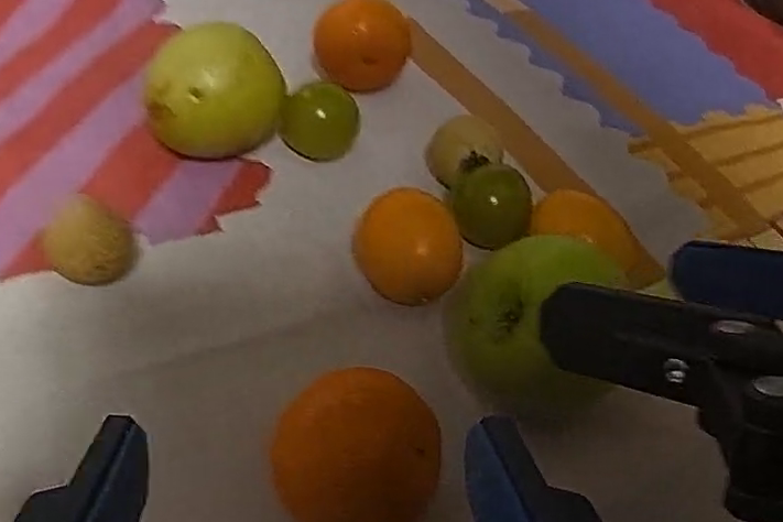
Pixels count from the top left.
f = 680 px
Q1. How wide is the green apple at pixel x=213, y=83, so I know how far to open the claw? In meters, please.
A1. Probably around 0.049 metres.

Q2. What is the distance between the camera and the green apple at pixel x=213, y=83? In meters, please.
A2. Approximately 0.218 metres.

